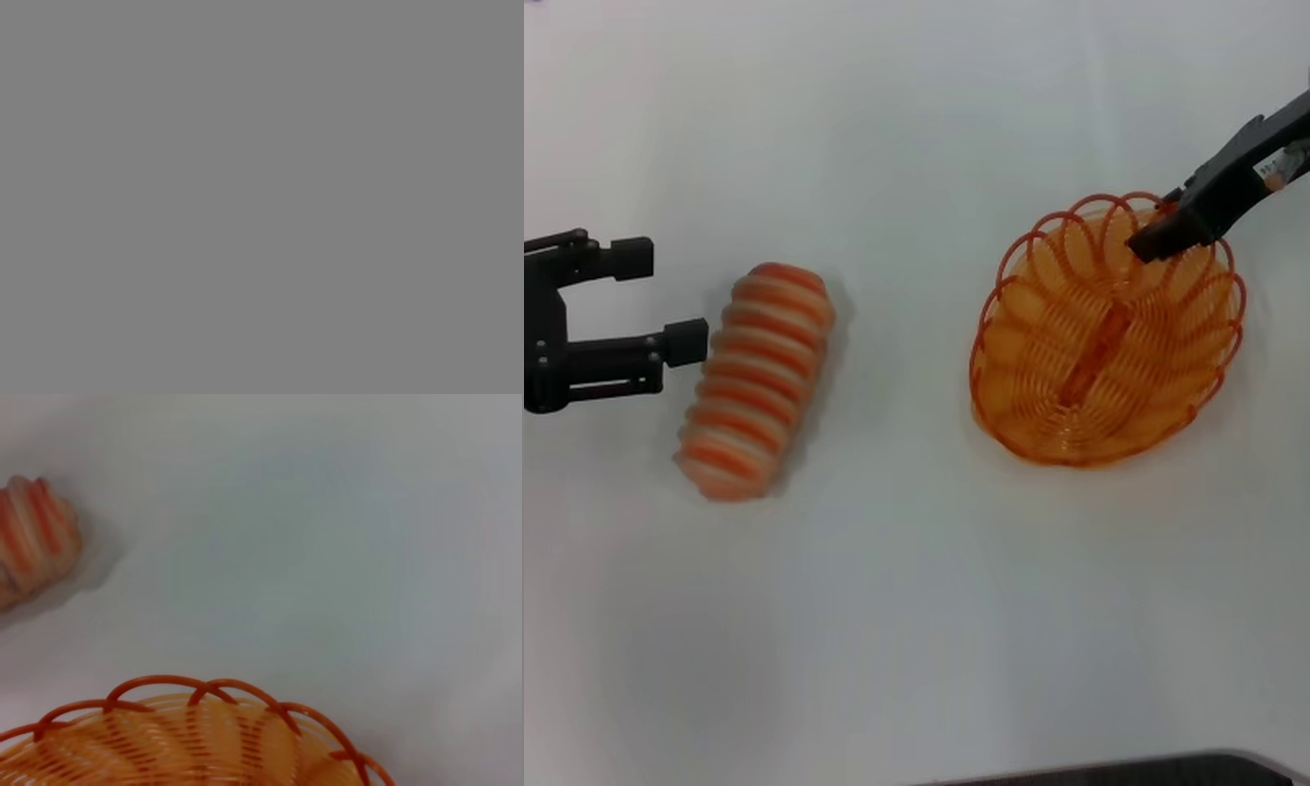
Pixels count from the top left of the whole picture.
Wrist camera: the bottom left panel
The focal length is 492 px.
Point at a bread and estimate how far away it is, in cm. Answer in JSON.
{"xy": [33, 537], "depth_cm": 25.9}
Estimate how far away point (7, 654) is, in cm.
25.7
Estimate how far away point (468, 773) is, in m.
0.208
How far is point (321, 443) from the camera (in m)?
0.295
